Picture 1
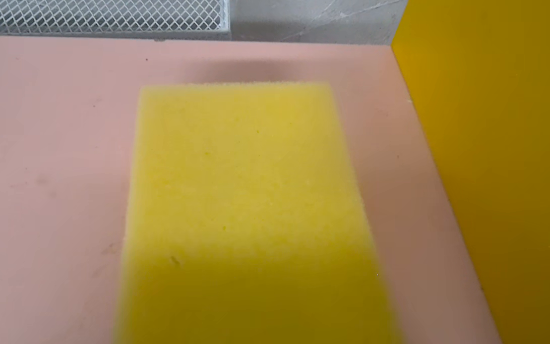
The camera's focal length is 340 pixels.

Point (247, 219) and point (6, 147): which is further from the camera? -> point (6, 147)
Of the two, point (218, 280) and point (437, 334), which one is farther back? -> point (437, 334)
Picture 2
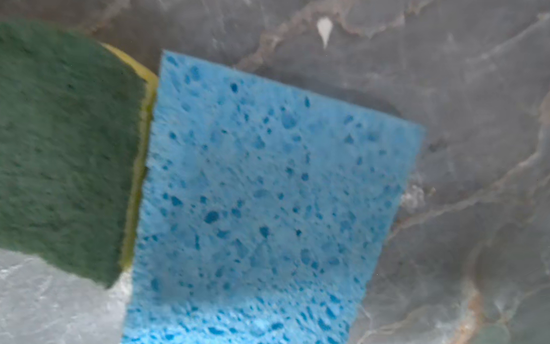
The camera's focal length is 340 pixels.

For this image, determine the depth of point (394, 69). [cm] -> 10.8 centimetres
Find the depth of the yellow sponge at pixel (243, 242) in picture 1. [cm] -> 9.3 centimetres
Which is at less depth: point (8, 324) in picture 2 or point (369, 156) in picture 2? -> point (369, 156) in picture 2
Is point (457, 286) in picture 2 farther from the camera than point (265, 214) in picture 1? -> yes
